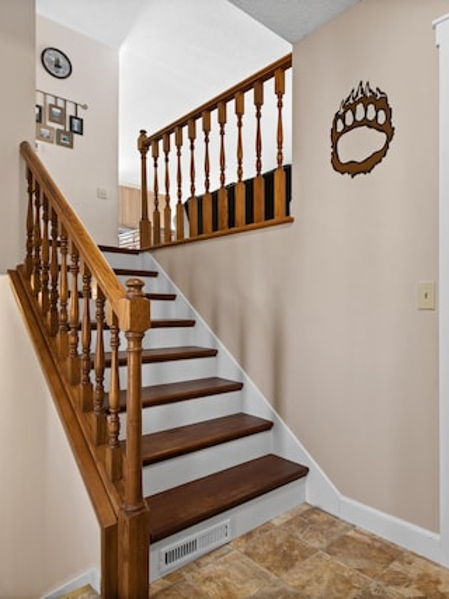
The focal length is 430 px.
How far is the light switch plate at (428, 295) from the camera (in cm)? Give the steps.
Edges: (426, 281), (426, 310)
Actual span ≈ 11.6 cm
Apparent span = 310 − 281 = 29 px
Depth = focal length × actual span / apparent span = 430 × 11.6 / 29 = 172.0 cm
